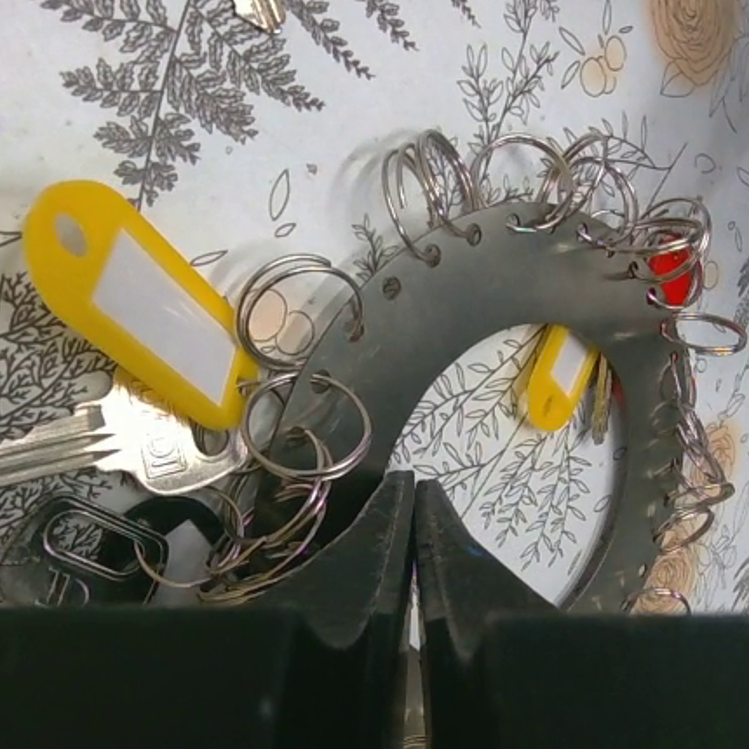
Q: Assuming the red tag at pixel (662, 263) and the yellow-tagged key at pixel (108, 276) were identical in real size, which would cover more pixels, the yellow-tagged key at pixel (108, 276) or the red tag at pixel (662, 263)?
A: The yellow-tagged key
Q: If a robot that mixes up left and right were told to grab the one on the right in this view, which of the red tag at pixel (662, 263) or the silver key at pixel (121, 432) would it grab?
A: The silver key
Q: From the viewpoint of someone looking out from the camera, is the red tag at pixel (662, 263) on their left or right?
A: Right
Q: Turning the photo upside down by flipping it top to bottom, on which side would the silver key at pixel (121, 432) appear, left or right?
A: Left
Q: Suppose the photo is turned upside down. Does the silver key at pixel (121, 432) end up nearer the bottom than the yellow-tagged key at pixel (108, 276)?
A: No
